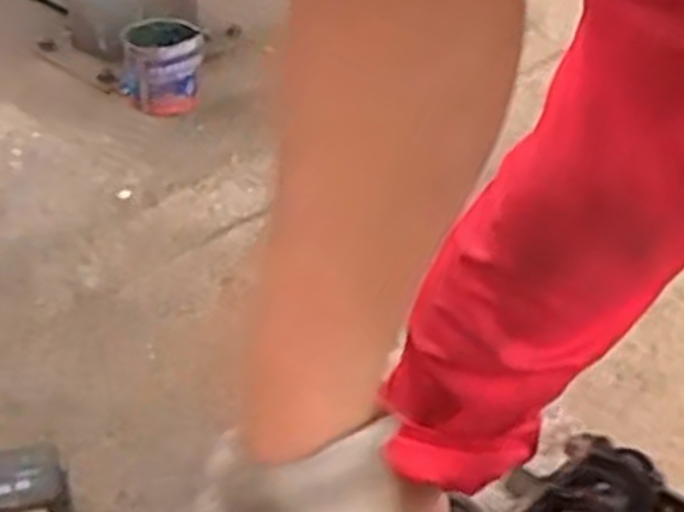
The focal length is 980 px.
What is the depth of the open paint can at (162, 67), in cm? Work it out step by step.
Endpoints: (162, 18), (162, 117)
True size ≈ 15.5 cm
Apparent size = 117 − 18 = 99 px
Depth = focal length × true size ÷ apparent size = 980 × 15.5 ÷ 99 = 153.4 cm
